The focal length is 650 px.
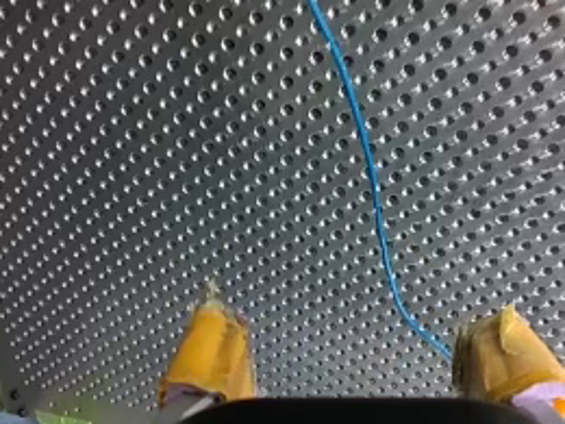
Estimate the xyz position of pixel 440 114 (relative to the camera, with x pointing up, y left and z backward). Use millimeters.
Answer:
(65, -104, -425)

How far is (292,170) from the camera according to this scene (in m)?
0.48

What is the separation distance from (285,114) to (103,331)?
320mm

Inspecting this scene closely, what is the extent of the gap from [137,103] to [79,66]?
0.05 meters

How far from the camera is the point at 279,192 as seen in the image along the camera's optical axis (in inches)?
19.75

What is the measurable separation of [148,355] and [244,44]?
0.35 m

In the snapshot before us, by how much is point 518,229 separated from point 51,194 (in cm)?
37.7

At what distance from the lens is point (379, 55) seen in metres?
0.41

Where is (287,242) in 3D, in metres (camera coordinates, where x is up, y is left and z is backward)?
(-0.024, -0.004, -0.526)

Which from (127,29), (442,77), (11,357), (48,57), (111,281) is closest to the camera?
(442,77)

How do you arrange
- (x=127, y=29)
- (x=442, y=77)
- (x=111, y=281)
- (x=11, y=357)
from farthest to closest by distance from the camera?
(x=11, y=357) → (x=111, y=281) → (x=127, y=29) → (x=442, y=77)

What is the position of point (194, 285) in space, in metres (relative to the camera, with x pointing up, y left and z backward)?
(-0.065, 0.077, -0.583)

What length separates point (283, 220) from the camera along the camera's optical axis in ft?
1.68

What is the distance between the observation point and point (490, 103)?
411 millimetres

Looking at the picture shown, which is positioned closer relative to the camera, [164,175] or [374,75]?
[374,75]

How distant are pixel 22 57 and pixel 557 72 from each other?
0.37m

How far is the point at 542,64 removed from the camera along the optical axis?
1.272 ft

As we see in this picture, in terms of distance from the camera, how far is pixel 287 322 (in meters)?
0.58

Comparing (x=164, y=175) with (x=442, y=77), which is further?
(x=164, y=175)

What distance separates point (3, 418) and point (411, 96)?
648mm

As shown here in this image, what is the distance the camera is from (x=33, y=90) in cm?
50.9

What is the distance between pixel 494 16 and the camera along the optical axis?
1.248 feet

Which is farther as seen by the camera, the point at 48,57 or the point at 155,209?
the point at 155,209
